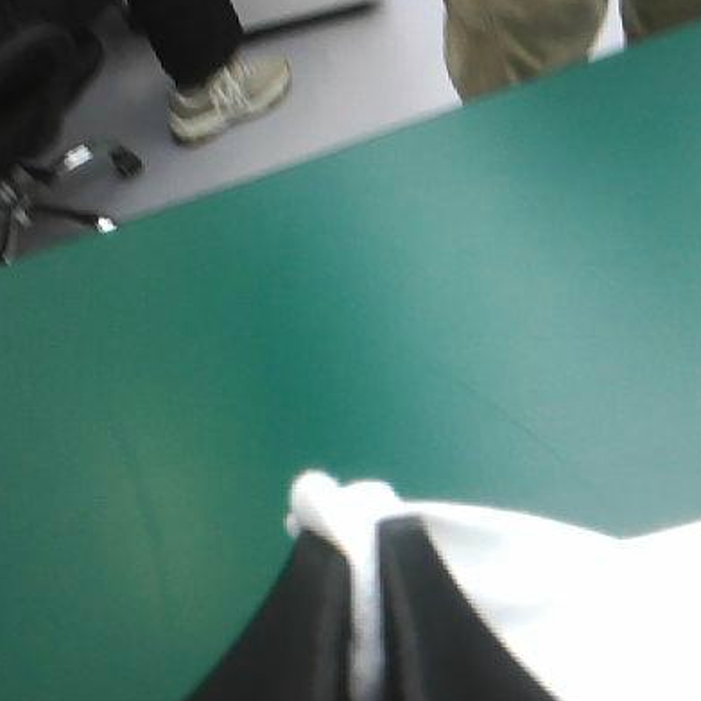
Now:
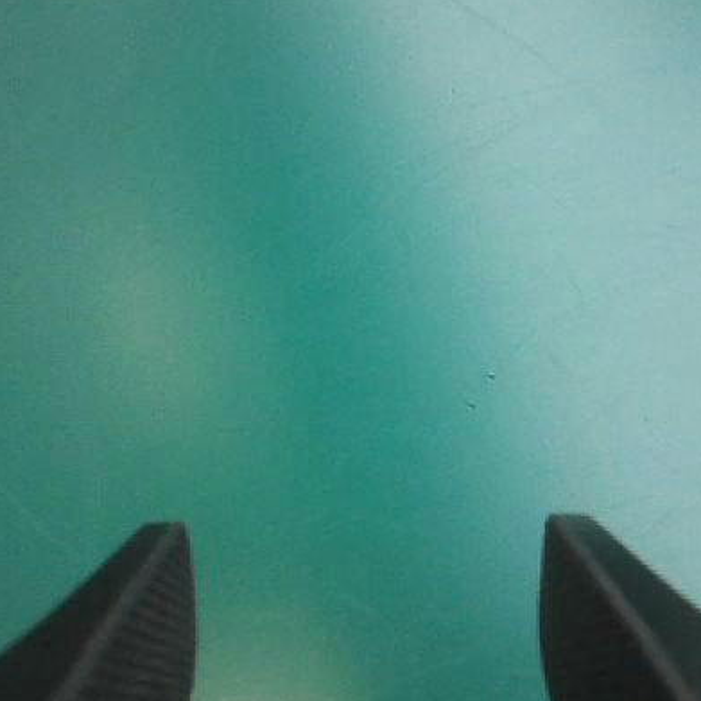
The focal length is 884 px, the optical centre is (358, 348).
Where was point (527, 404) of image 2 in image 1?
out of view
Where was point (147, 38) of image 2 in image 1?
[232, 404]
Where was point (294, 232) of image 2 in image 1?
hidden
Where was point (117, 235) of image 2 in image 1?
[205, 574]
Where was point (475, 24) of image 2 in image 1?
[490, 416]
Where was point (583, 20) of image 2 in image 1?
[573, 421]
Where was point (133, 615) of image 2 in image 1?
on the gripper
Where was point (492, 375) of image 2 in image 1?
out of view
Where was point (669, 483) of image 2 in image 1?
out of view
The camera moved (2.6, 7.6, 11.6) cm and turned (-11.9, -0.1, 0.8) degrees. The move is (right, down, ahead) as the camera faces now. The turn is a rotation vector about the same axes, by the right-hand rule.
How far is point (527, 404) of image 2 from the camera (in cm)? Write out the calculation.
Match in image 1: out of view, so can't triangulate
Depth ≈ 32.9 cm
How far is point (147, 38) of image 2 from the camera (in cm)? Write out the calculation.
Match in image 1: (232, 404)
Lens distortion: small
Without the rotation = (232, 404) rotated by (11.9, 0.1, -0.8) degrees = (232, 221)
Parallax in y = 221 - 38 = 183 px
Pixels from centre = 221 - 348 = -127 px
Depth = (focal length · move down - pixels from centre · move ahead) / parallax = (884 · 7.6 - (-127) · 11.6) / 183 = (6718.4 - (-1473.2)) / 183 = 8191.6 / 183 = 44.8 cm
